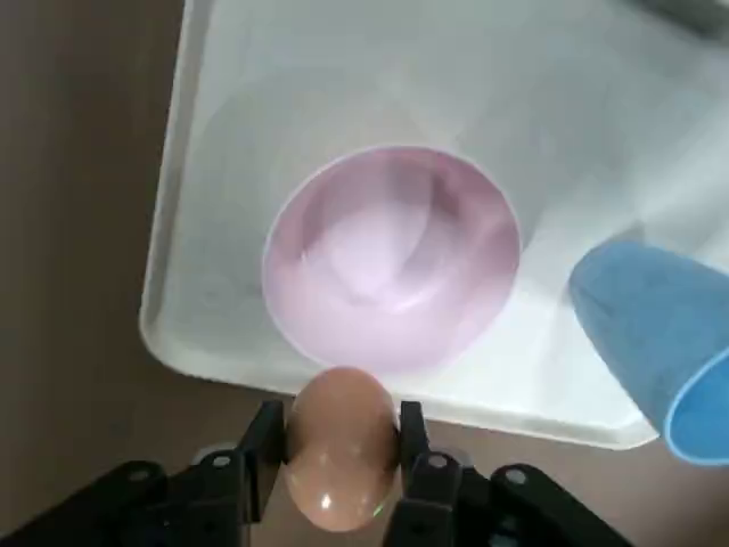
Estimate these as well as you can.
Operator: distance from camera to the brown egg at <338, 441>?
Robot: The camera is 13.7 cm from the brown egg at <338, 441>.
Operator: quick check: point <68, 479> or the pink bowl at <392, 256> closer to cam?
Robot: I'd say the pink bowl at <392, 256>.
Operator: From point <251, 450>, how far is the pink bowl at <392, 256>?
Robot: Roughly 14.8 cm.
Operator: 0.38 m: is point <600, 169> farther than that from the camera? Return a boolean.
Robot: False
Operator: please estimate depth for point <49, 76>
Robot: About 19.1 cm.
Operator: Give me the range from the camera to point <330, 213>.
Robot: Around 23.0 cm.
